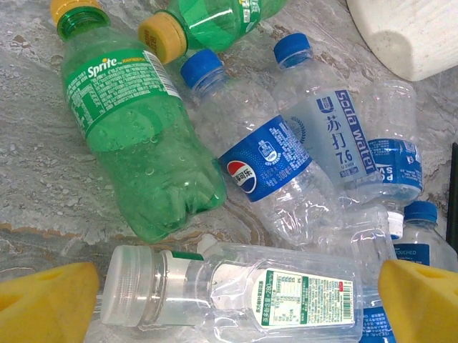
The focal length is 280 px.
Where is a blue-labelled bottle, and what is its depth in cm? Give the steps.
Position in the image: (312, 96)
Edge pixels: (276, 44), (379, 194)
Size in the image = sqrt((379 - 276)**2 + (194 - 44)**2) = 182 px
Physical size ~ 16.1 cm
Distance = focal length * physical size / size in the image = 280 * 16.1 / 182 = 24.8 cm
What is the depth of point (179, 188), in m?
0.14
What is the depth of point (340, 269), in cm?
18.5
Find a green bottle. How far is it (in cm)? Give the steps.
Position in the image: (124, 101)
Edge pixels: (82, 133), (171, 82)
Size in the image = sqrt((171 - 82)**2 + (133 - 82)**2) = 103 px
Physical size ~ 5.6 cm
Distance = focal length * physical size / size in the image = 280 * 5.6 / 103 = 15.2 cm
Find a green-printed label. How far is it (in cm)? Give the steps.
Position in the image: (122, 76)
Edge pixels: (70, 106), (162, 66)
Size in the image = sqrt((162 - 70)**2 + (106 - 66)**2) = 100 px
Physical size ~ 5.5 cm
Distance = focal length * physical size / size in the image = 280 * 5.5 / 100 = 15.4 cm
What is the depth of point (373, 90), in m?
0.30
